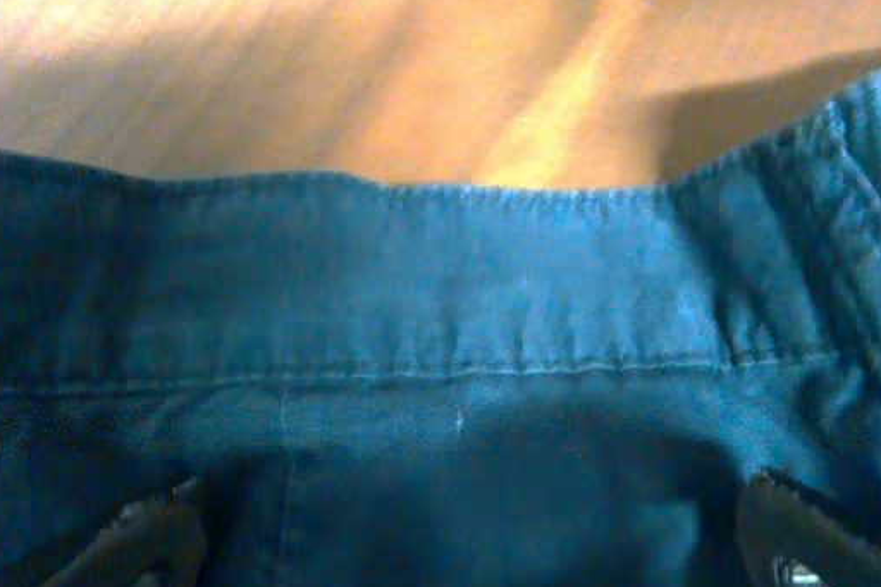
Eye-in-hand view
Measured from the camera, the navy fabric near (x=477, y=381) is 4.1 inches away.
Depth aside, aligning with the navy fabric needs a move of 0.0 inches to the right and 0.5 inches up.
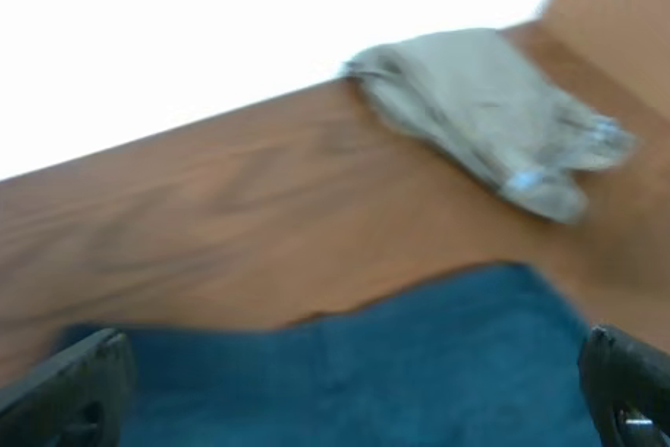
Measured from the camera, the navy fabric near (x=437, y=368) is 14.4 inches away.
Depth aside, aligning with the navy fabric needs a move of 2.4 inches to the right and 8.5 inches down.
